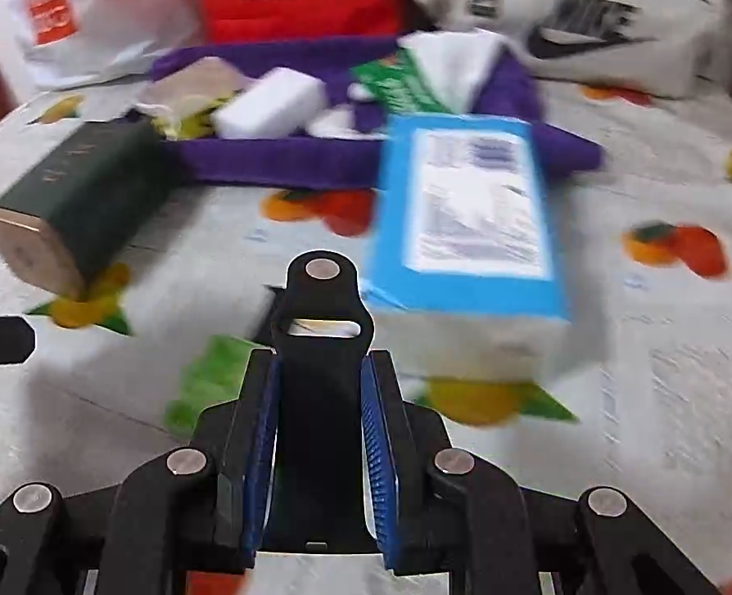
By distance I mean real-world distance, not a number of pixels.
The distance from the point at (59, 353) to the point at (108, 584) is 26 cm.
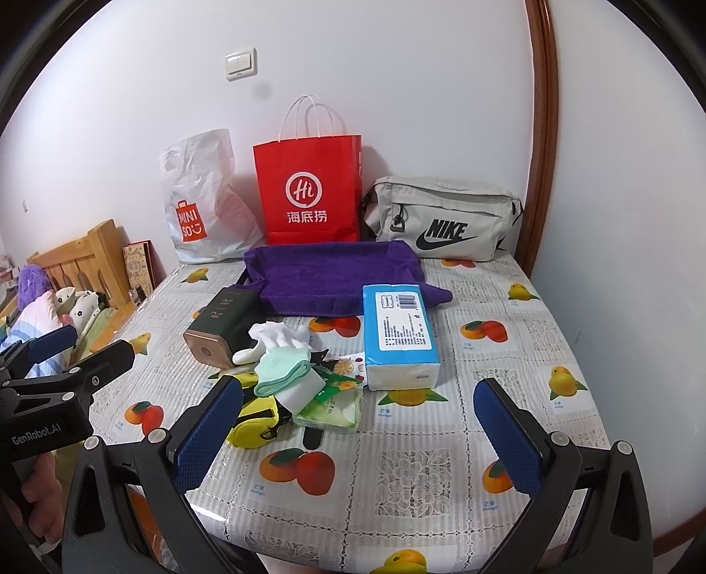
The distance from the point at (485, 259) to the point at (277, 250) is 50 cm.
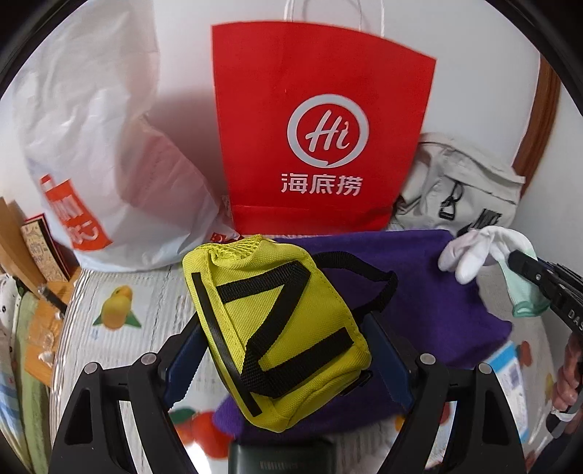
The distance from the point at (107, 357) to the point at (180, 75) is 38 cm.
